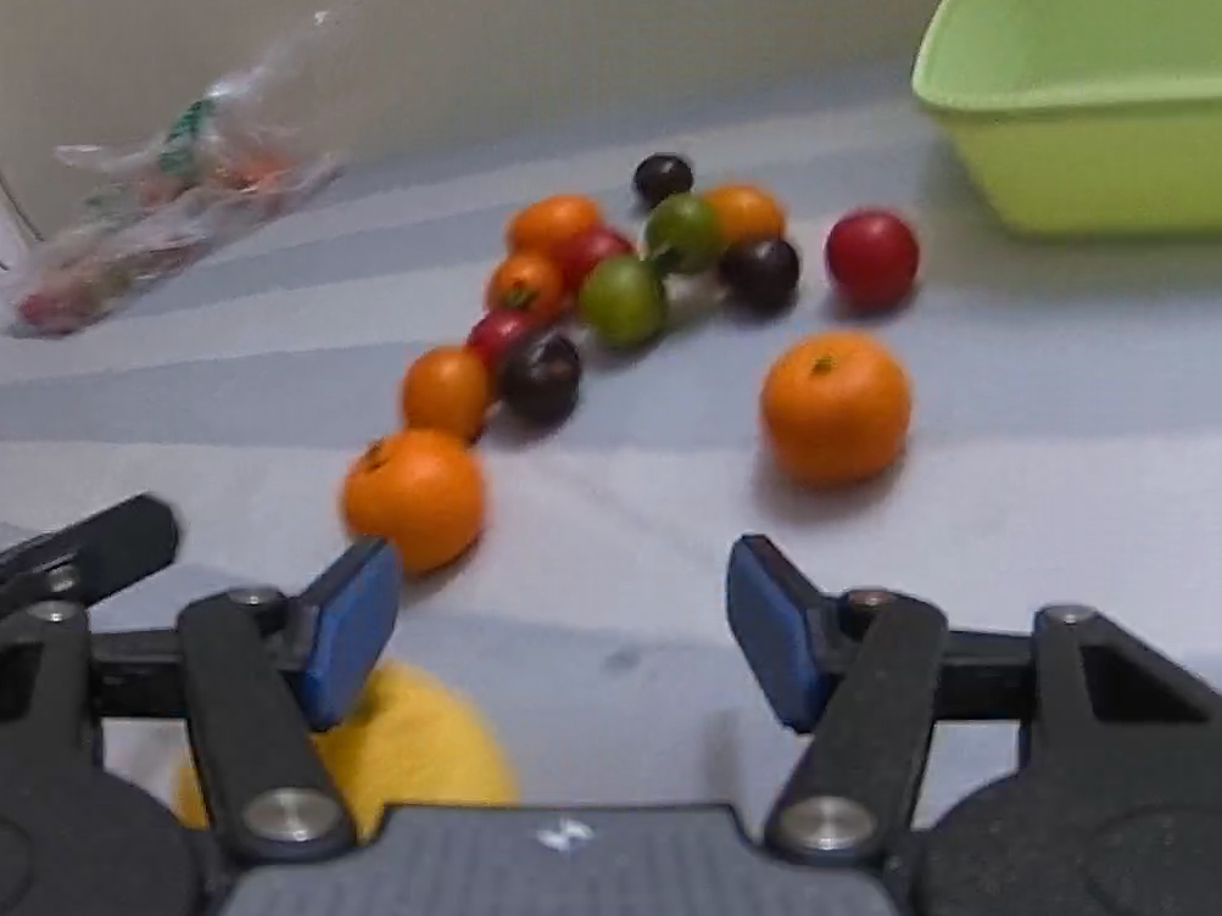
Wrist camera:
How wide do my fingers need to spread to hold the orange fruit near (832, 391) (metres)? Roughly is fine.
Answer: That'd be about 0.03 metres.
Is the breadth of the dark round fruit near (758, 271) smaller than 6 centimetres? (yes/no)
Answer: yes
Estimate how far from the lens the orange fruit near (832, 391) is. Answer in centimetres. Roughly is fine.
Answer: It's 19 centimetres away.
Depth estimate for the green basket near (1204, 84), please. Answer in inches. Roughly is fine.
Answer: Looks like 7 inches.
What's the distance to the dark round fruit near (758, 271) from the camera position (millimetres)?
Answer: 267 millimetres or so.
